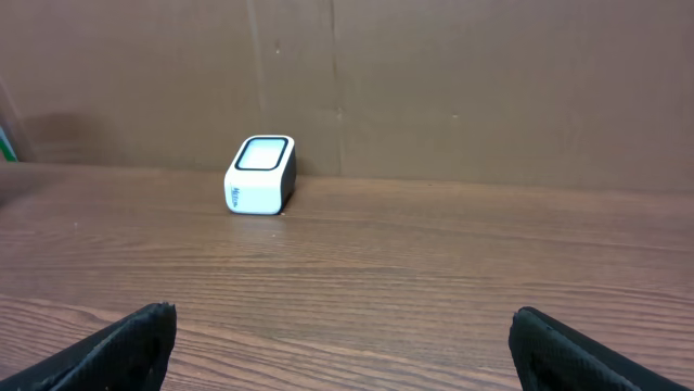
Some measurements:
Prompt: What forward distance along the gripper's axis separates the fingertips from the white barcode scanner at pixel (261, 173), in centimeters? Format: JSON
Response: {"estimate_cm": 40.9}

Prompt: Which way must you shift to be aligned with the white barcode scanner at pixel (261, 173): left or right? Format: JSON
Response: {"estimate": "left"}

